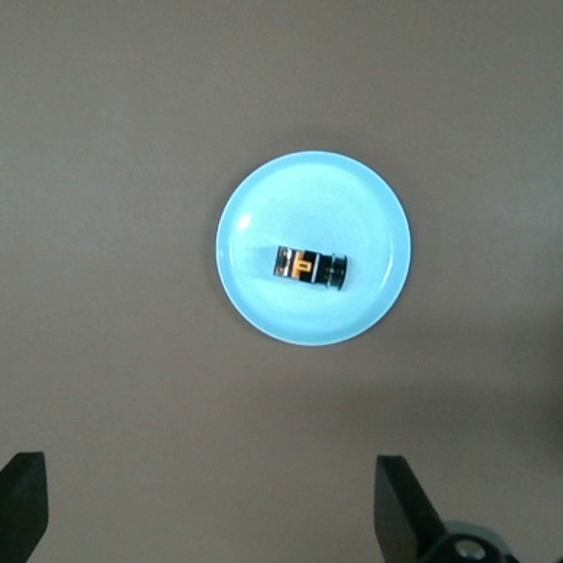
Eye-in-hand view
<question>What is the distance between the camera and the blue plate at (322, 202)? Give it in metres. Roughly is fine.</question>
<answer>0.54</answer>
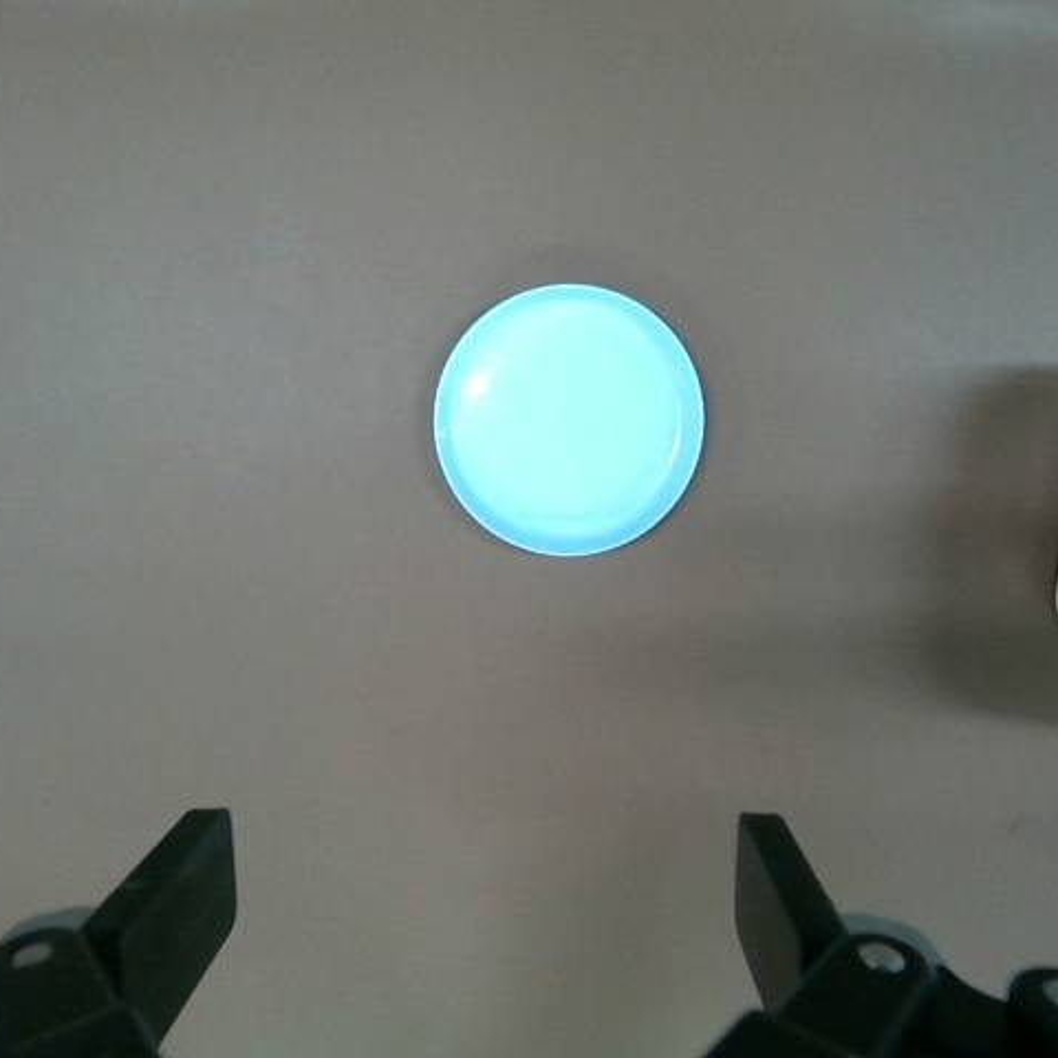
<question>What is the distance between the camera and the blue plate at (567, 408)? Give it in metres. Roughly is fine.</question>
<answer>0.60</answer>
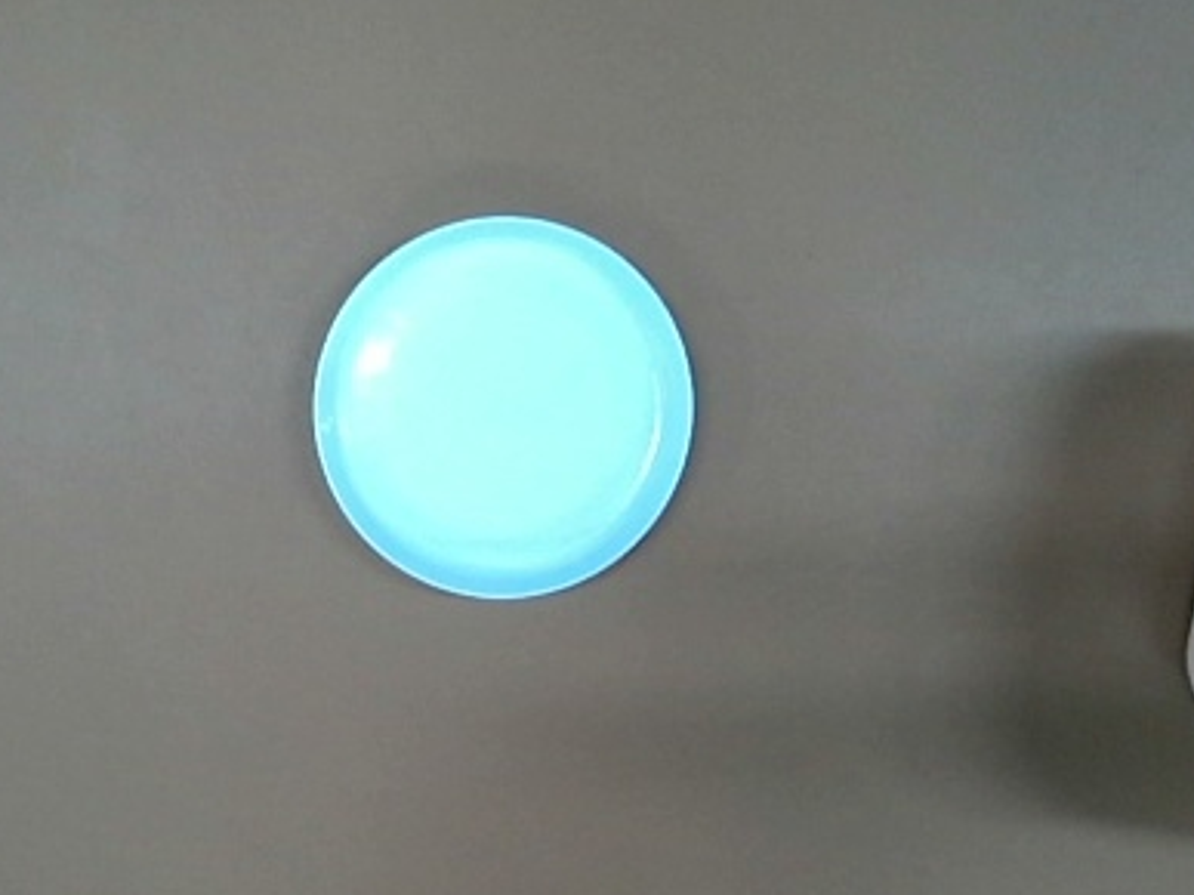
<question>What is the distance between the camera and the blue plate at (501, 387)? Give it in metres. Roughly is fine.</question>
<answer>0.60</answer>
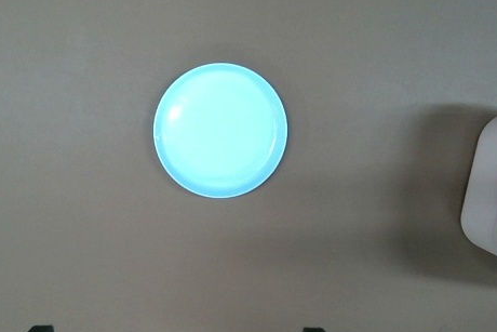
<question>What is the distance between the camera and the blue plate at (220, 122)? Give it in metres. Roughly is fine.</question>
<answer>0.59</answer>
